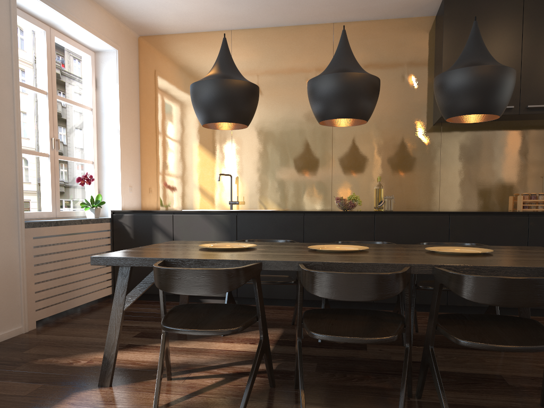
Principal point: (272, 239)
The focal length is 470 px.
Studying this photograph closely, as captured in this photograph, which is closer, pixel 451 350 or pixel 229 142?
pixel 451 350

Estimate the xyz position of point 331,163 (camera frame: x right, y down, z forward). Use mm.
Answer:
(620, -788, 4875)

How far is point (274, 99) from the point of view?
4.94 metres

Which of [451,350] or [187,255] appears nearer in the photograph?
[187,255]

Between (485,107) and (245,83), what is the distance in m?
1.28

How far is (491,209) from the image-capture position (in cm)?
462

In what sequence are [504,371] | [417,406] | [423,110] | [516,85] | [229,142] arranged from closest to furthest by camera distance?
1. [417,406]
2. [504,371]
3. [516,85]
4. [423,110]
5. [229,142]

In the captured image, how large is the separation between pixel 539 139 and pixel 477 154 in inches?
22.5

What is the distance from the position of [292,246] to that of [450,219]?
175cm

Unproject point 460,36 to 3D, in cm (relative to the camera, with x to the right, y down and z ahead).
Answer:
(165, -178, 413)

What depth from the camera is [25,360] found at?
284 centimetres

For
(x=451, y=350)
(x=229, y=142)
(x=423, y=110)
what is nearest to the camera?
(x=451, y=350)

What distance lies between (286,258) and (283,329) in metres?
1.40

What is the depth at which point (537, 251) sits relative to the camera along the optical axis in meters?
2.72

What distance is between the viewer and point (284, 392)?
2.37 m

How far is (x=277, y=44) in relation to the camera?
489cm

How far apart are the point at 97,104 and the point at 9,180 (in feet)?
5.85

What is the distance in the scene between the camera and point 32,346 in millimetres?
3137

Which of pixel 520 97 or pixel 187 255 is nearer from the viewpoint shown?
pixel 187 255

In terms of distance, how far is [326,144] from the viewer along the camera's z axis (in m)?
4.87

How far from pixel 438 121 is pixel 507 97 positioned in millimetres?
2078

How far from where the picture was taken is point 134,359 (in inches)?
113

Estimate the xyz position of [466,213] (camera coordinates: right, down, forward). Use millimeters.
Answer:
(1668, -219, 4025)
